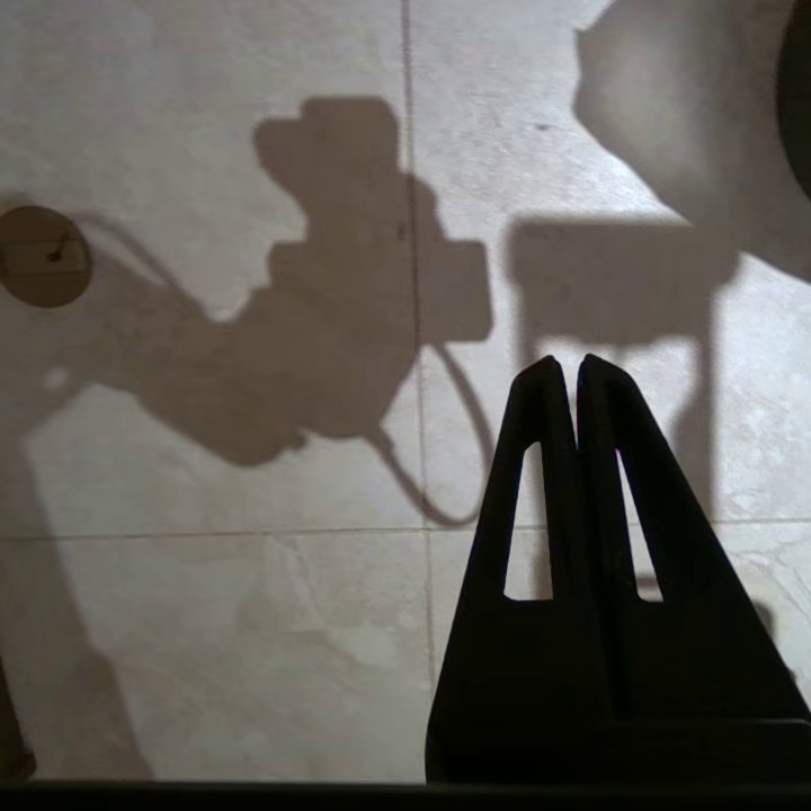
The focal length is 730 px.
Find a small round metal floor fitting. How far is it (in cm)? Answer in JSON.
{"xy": [41, 266], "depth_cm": 43.6}
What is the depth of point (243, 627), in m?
0.51
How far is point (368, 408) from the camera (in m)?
0.47
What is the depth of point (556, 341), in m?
0.46
